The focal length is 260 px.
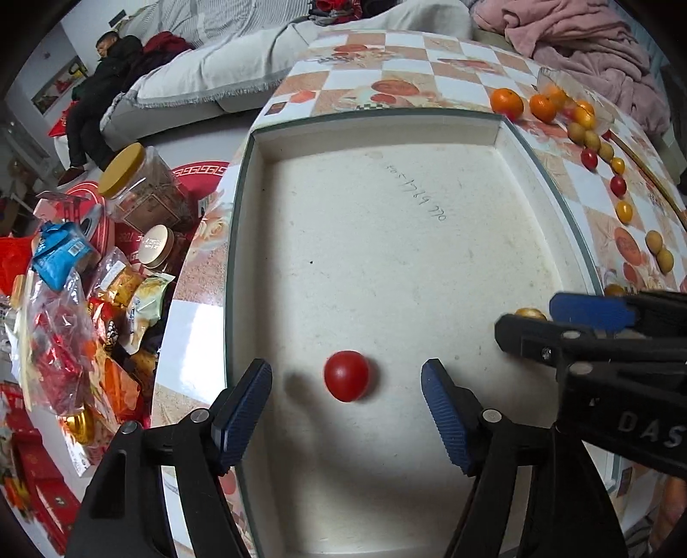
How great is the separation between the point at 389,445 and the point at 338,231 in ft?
0.416

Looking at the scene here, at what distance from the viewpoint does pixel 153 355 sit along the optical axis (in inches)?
10.76

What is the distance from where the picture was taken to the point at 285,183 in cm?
18.1

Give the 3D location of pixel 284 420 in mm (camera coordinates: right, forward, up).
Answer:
(-33, 127, -68)

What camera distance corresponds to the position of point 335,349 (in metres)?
0.138

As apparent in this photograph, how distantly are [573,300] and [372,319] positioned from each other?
121 millimetres

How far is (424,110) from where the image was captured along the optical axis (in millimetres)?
161

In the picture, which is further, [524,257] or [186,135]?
[186,135]

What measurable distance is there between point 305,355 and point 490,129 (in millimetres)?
228

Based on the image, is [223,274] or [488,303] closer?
[488,303]

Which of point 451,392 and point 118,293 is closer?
point 451,392

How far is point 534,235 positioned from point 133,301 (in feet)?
1.529

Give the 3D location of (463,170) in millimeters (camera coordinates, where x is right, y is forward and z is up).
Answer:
(91, 174, 95)

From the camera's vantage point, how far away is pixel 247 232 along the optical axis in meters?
0.152

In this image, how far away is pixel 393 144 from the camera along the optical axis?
18.6cm

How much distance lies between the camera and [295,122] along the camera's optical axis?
6.43 inches

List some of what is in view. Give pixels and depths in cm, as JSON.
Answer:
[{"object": "white tray", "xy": [386, 125], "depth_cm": 17.3}, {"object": "red cherry tomato", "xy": [345, 381], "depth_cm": 11.3}]

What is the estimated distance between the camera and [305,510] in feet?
0.354
